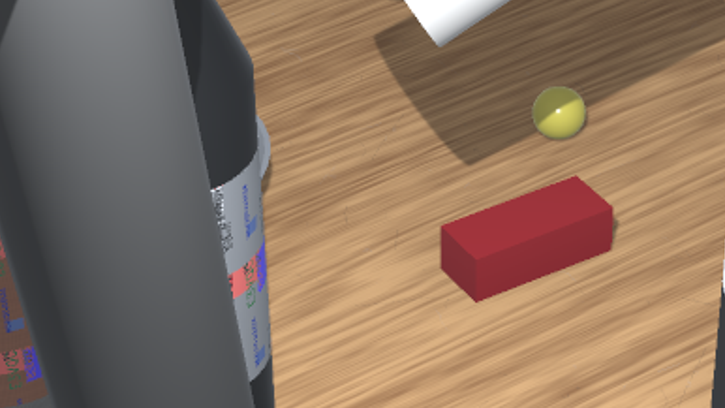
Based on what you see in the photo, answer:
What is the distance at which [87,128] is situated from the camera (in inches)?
21.55

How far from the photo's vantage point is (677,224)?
1.158 metres

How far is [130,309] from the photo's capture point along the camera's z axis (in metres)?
0.595

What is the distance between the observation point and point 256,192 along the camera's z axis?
3.161 ft
